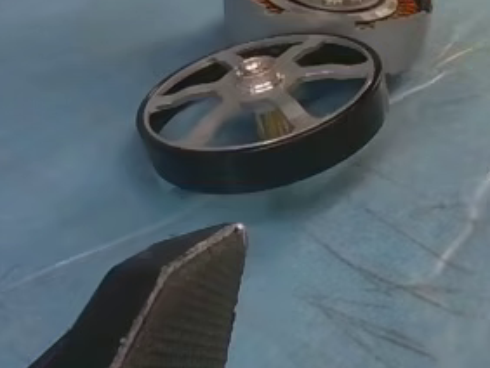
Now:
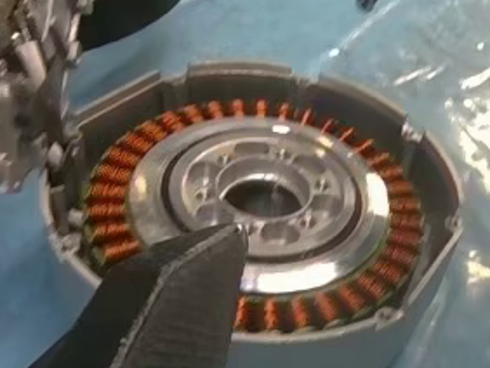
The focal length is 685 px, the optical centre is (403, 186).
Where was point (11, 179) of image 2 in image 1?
hidden
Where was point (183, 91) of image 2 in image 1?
moved
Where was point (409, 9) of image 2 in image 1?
out of view
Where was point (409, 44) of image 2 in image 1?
out of view
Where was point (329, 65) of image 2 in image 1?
out of view
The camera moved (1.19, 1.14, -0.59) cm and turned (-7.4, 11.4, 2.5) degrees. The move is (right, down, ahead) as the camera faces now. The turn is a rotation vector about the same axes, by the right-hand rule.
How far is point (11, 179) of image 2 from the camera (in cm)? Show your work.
Same point in image 1: hidden, so can't triangulate
Depth by eye ≈ 11.9 cm
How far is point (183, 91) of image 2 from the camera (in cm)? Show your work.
Same point in image 1: it moved, so can't triangulate
Depth by eye ≈ 17.6 cm
